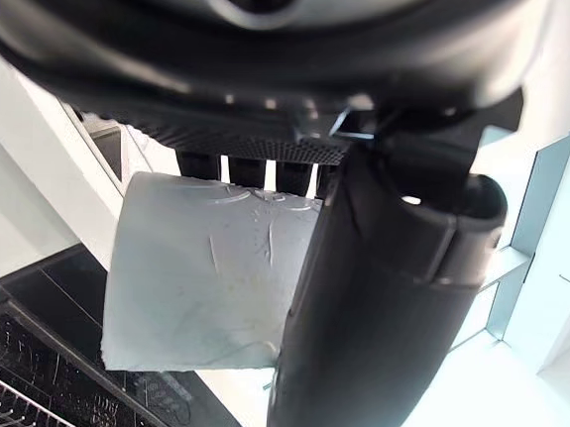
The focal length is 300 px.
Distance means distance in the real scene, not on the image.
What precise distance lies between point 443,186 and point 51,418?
2.172 feet

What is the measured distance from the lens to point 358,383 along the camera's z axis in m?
0.067

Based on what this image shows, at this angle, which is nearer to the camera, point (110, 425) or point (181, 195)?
point (181, 195)

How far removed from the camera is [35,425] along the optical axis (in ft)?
1.501

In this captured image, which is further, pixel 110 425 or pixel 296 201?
pixel 110 425

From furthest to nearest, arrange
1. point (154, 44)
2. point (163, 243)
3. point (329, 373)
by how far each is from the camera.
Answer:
point (163, 243)
point (329, 373)
point (154, 44)

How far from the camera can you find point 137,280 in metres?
0.084

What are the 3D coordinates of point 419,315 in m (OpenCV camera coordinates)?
(0.027, 0.021, 0.059)

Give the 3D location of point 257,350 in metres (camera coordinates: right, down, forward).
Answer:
(-0.008, 0.038, 0.082)

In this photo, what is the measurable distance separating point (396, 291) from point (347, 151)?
0.032 metres

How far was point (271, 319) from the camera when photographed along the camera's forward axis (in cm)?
8.5

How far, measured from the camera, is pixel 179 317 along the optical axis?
0.276 feet

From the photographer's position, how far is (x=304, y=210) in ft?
0.319

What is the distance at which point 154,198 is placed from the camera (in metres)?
0.093

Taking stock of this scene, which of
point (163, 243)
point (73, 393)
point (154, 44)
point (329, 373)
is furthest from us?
point (73, 393)

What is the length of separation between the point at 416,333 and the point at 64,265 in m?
0.401

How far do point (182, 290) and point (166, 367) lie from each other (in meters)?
0.023

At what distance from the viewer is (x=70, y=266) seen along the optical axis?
0.352m

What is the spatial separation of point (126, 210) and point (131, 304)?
0.088 feet

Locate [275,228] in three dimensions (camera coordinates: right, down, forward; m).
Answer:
(-0.003, 0.005, 0.095)

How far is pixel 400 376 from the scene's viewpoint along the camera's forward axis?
64 mm

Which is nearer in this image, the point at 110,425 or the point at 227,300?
the point at 227,300
